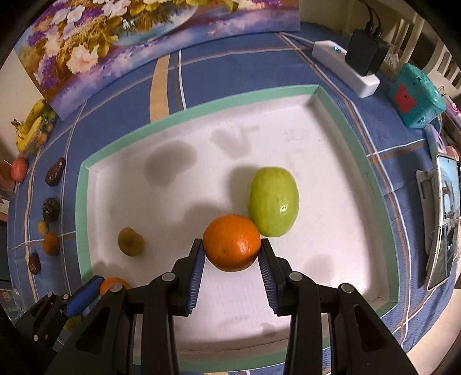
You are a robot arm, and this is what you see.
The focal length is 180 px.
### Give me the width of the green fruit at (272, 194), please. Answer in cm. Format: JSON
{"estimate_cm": 3.6}

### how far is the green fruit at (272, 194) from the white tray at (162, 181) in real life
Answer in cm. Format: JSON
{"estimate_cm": 11.1}

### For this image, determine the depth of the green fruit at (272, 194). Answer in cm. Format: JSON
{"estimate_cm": 11.3}

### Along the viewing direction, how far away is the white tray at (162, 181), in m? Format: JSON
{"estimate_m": 0.167}

